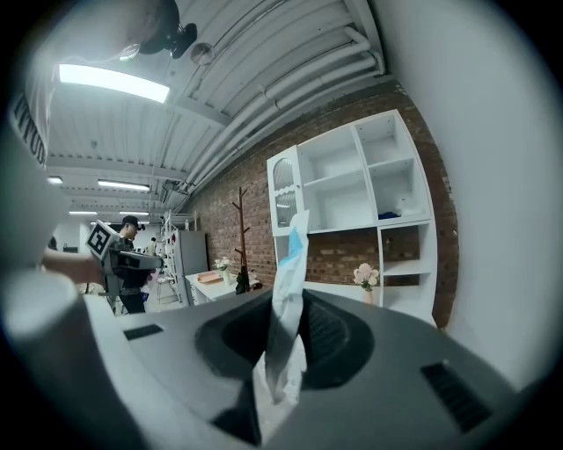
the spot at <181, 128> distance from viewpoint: 144 centimeters
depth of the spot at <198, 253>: 232 centimeters
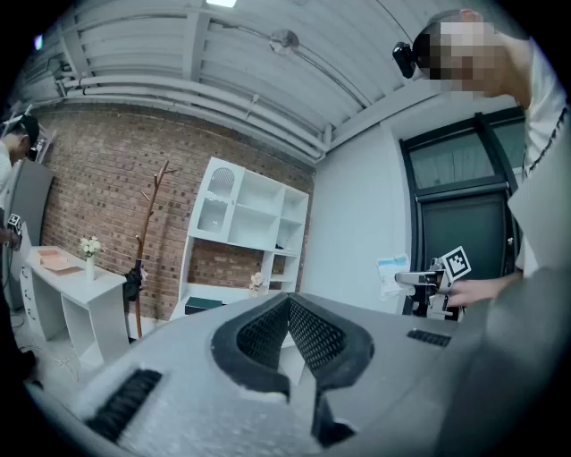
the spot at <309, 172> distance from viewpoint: 189 centimeters
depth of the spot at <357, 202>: 126 centimeters
